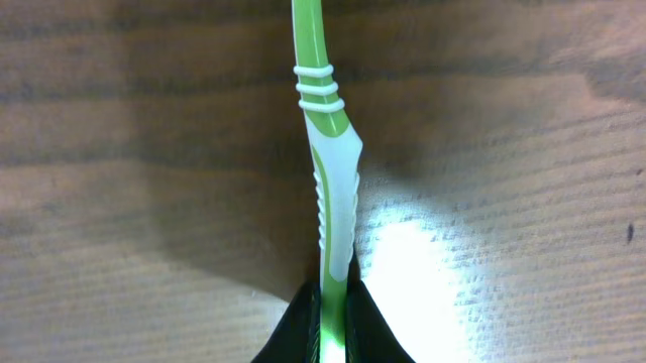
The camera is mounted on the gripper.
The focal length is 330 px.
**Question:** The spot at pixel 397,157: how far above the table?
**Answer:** 0.0 cm

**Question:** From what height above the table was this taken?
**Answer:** 7.7 cm

